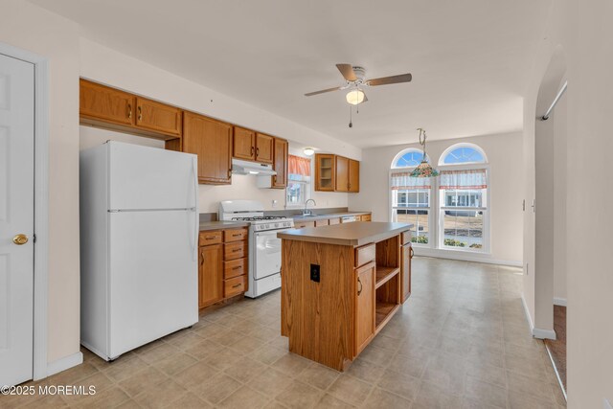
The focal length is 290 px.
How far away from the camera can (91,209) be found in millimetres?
2338

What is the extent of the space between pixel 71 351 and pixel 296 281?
1.76 m

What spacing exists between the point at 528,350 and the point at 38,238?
382 centimetres

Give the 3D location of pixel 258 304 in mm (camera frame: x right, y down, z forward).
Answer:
(-582, 1199, 3467)

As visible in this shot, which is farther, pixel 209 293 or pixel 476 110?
pixel 476 110

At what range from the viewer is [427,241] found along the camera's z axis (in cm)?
634

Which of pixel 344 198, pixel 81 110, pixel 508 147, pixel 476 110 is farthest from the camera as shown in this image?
pixel 344 198

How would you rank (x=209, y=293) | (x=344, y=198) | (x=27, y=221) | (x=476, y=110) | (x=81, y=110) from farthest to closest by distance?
(x=344, y=198)
(x=476, y=110)
(x=209, y=293)
(x=81, y=110)
(x=27, y=221)

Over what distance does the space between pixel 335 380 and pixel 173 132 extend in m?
2.80

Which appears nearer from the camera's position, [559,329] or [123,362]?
[123,362]

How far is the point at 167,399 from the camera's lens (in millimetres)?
1798

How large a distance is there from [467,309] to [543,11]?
282 cm

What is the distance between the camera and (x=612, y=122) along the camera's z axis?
3.09ft

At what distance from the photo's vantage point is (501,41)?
239cm

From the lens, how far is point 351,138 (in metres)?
6.08

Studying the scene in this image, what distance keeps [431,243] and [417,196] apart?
1.07m

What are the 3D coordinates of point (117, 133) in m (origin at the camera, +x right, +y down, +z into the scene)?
(-1.96, -0.73, 2.98)

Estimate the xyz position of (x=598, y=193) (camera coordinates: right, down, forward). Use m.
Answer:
(1.08, -0.04, 1.06)

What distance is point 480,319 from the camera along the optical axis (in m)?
2.98

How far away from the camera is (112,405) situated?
1.75 meters

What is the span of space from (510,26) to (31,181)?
3.66 meters

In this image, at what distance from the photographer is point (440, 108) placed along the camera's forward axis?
408 cm

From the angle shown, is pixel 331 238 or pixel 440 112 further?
pixel 440 112
